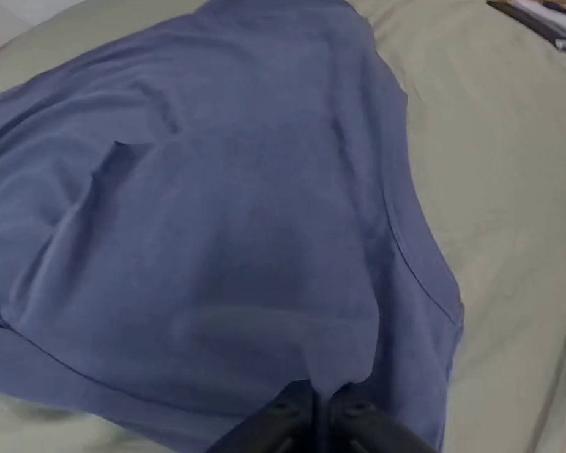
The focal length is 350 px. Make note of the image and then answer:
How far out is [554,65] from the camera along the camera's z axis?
254mm

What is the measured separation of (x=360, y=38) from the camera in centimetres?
26.7

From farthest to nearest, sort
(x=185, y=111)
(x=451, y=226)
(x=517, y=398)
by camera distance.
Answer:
(x=185, y=111) > (x=451, y=226) > (x=517, y=398)

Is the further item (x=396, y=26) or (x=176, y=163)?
(x=396, y=26)

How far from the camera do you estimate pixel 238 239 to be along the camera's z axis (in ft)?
0.602

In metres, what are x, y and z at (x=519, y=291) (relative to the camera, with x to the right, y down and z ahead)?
(0.113, 0.031, 0.140)

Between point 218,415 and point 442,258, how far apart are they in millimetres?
126

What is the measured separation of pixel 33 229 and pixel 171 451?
18.2 cm

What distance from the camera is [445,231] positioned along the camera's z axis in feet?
0.550

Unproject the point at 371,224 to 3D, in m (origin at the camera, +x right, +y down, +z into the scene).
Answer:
(0.044, -0.001, 0.170)

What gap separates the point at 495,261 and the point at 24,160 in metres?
0.372

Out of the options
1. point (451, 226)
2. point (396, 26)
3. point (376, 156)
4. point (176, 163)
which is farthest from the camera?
point (396, 26)

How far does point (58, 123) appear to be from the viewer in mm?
290

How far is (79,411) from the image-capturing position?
0.139 m

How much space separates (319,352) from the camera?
134 mm

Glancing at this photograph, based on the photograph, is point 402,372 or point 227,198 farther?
point 227,198

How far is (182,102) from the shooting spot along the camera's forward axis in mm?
270

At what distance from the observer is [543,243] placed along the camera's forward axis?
152 mm

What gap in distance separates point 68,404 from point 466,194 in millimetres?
243

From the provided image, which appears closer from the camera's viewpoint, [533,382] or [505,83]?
[533,382]

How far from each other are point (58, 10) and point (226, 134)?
1232 mm

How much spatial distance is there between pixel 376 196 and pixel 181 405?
0.141 m

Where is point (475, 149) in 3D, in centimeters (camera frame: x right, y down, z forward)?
(12.3, -5.1, 19.9)
